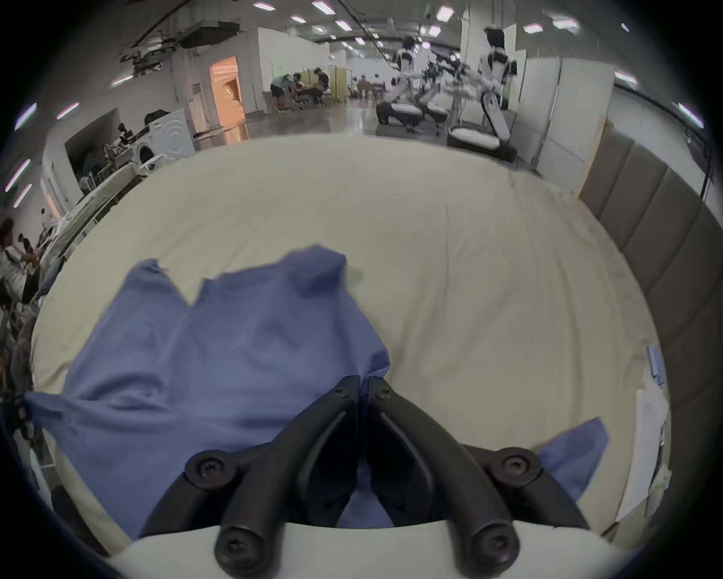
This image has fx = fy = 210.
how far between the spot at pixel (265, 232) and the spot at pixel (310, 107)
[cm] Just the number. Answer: 685.7
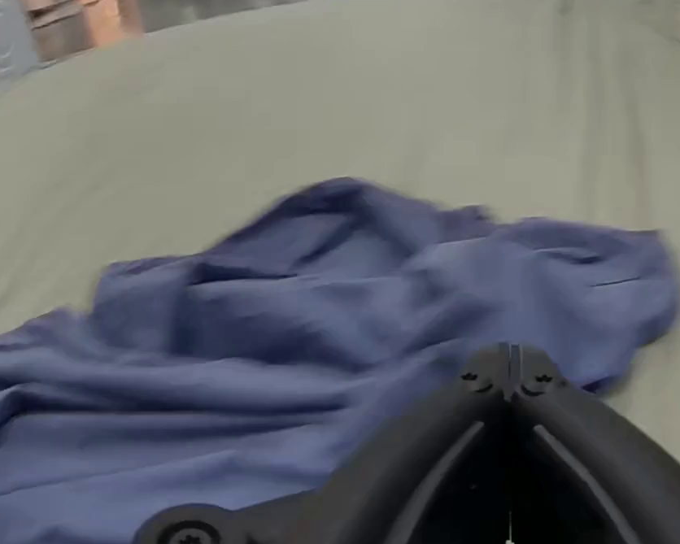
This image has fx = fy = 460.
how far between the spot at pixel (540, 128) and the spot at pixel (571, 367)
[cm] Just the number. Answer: 25.9
